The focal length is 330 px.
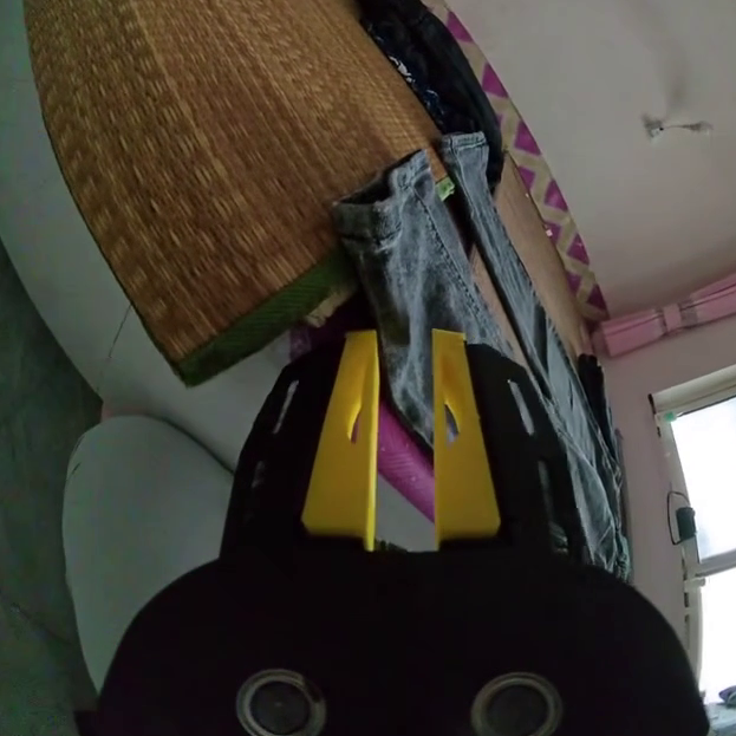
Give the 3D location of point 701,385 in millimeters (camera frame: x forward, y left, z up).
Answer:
(1359, -1977, -180)

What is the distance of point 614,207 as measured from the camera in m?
1.56

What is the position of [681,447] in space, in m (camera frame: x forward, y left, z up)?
(1.307, -1.706, -0.510)

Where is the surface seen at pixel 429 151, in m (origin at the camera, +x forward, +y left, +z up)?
(0.343, -0.068, 0.259)

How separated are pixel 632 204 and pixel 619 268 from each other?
0.47 metres

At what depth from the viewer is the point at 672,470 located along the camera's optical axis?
122.7 centimetres

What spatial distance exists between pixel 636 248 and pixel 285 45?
243.5 centimetres

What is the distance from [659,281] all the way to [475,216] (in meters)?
2.33

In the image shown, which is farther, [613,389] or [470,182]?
[613,389]

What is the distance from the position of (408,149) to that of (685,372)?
7.285 ft

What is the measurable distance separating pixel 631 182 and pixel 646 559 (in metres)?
2.11

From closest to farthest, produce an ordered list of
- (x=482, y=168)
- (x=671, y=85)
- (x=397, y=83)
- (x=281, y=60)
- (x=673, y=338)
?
(x=281, y=60)
(x=397, y=83)
(x=482, y=168)
(x=671, y=85)
(x=673, y=338)

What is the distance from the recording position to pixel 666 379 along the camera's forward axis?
4.986 ft

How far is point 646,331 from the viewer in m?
1.72

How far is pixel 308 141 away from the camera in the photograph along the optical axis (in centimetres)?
18.5

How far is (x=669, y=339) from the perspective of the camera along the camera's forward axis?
5.363 feet

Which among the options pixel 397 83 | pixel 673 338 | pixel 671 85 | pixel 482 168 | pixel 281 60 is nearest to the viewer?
pixel 281 60

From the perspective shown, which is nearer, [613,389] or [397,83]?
[397,83]

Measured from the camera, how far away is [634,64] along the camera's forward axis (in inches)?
36.19

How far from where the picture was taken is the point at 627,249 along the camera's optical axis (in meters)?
1.70

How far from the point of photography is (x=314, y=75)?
0.20 m

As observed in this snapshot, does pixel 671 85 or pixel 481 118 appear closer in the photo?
pixel 481 118

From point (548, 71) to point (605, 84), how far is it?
1.139 feet
